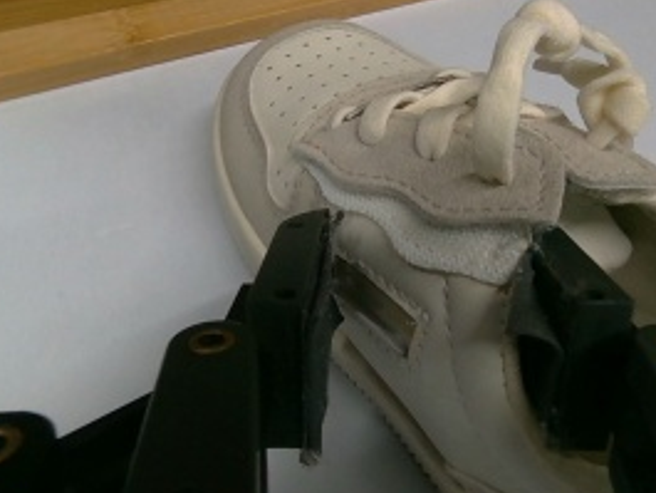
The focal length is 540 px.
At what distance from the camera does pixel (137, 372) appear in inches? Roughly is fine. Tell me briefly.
Close to 5 in.

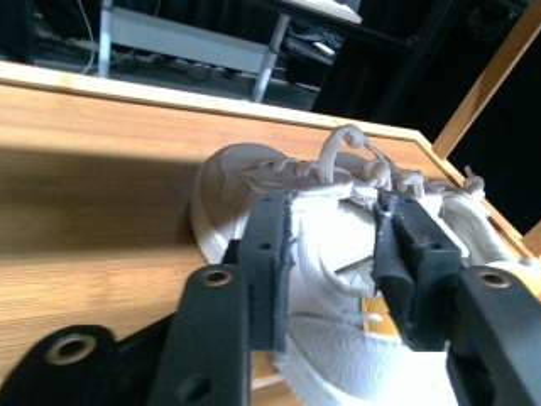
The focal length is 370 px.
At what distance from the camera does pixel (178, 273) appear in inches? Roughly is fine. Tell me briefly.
Close to 7 in.

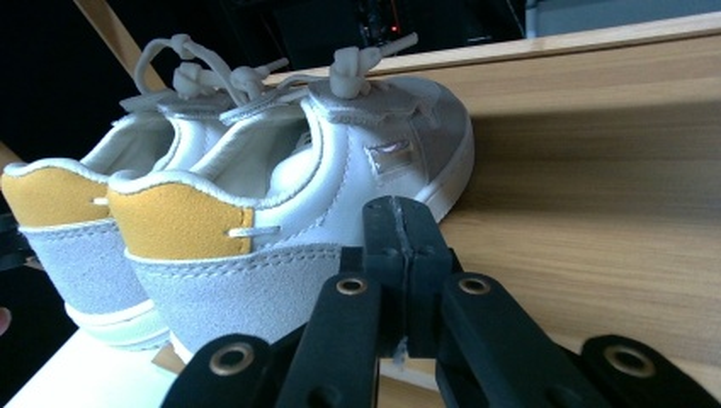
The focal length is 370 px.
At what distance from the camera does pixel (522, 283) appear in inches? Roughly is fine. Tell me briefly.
Close to 5 in.

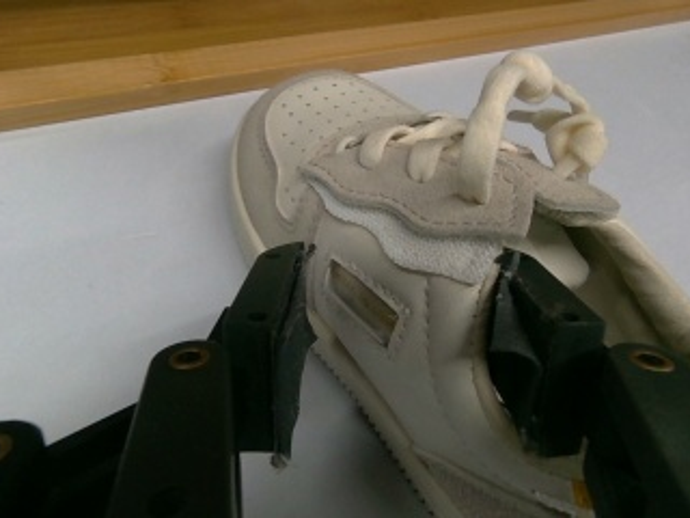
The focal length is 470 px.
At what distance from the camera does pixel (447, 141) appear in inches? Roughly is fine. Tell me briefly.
Close to 4 in.

